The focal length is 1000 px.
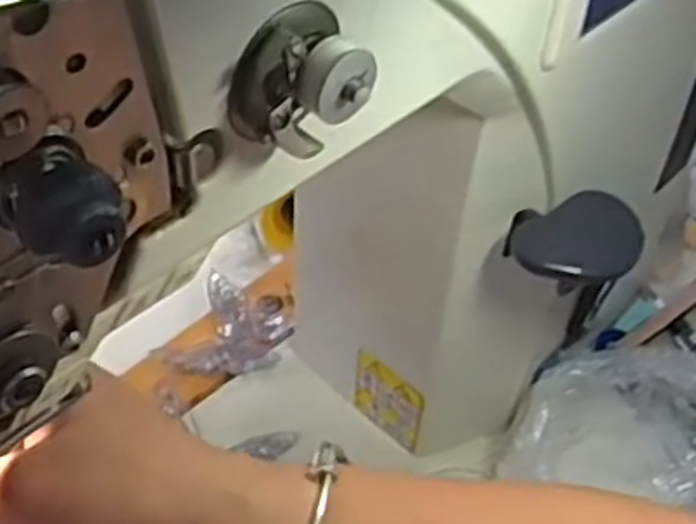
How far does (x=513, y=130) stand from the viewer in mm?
406

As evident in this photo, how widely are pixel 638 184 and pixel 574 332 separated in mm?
94

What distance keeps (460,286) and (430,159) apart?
0.248 feet

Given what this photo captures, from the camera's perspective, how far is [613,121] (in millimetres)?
544

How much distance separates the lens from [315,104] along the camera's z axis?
0.261 meters

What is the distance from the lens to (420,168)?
0.442 m

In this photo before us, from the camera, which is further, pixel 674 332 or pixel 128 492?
pixel 674 332

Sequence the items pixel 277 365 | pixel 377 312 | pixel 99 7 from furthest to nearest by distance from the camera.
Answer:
pixel 277 365, pixel 377 312, pixel 99 7

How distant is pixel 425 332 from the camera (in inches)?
20.28

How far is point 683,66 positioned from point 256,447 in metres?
0.313

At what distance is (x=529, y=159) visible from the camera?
1.408ft

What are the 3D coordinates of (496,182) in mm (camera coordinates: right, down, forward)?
(65, -35, 434)

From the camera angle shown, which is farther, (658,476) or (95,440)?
(658,476)

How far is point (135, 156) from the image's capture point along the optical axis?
0.795ft

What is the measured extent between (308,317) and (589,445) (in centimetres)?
17.9

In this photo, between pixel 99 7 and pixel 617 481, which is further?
pixel 617 481

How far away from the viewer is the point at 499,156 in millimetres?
419

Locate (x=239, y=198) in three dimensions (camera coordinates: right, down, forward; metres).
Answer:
(-0.031, -0.018, 0.283)

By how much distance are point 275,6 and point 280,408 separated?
1.299ft

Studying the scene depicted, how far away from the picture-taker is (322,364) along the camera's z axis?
61.4 centimetres

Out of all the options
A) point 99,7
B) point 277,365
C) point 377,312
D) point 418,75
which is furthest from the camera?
point 277,365

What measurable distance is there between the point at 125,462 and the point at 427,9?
171 millimetres

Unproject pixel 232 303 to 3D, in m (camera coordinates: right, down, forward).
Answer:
(-0.075, 0.027, 0.650)
